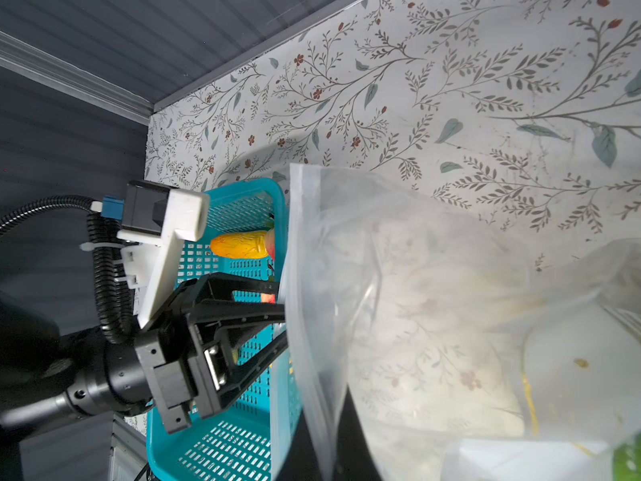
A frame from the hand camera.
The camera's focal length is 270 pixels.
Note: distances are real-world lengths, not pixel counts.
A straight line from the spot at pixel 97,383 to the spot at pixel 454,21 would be 45.4cm long.
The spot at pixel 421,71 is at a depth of 31.7cm.
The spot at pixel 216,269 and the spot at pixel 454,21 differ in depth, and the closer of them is the spot at pixel 454,21.
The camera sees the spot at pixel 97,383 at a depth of 18.1cm.
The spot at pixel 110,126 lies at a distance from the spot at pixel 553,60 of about 86.8cm.
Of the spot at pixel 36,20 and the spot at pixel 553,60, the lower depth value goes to the spot at pixel 553,60.
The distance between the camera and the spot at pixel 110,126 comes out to 68.4cm.
